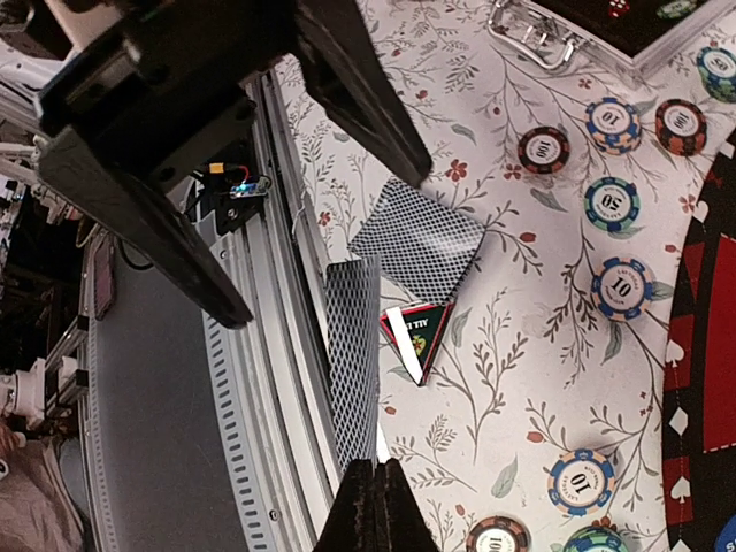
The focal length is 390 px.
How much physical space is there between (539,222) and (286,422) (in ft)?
0.837

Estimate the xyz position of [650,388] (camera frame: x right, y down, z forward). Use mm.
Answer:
(167, 68, 186)

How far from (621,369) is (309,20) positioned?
0.238 meters

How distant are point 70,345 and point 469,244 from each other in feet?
2.604

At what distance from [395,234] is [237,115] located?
167 mm

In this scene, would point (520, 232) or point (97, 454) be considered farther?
point (97, 454)

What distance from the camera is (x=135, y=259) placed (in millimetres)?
556

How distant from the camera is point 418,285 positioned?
262mm

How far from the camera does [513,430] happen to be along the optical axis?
22.3 centimetres

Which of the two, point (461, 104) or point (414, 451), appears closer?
point (414, 451)

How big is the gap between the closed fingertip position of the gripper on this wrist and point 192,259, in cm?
7.6

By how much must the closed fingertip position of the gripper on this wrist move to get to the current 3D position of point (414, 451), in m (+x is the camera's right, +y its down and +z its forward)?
(0.030, 0.070, 0.159)

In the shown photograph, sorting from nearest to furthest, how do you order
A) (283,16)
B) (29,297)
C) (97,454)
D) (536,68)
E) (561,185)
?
(283,16), (561,185), (536,68), (97,454), (29,297)

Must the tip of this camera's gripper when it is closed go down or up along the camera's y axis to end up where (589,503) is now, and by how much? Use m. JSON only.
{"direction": "down", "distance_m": 0.077}

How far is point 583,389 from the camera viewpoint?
208 millimetres

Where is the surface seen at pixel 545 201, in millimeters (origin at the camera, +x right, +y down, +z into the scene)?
(123, -51, 253)

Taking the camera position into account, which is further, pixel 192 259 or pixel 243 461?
pixel 243 461

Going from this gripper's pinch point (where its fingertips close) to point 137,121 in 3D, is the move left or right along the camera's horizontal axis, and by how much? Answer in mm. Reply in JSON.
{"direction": "left", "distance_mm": 81}

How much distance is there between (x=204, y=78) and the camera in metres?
0.117

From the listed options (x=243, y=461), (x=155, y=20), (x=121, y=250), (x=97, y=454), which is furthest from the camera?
(x=121, y=250)

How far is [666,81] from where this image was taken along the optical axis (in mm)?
220

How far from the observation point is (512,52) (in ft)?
0.990

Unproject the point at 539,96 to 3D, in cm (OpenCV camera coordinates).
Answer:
(13.8, -14.5, 27.7)

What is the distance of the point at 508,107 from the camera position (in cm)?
29.0

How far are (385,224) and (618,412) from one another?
209mm

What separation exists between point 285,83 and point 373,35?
5.29 inches

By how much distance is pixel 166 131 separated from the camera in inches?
4.92
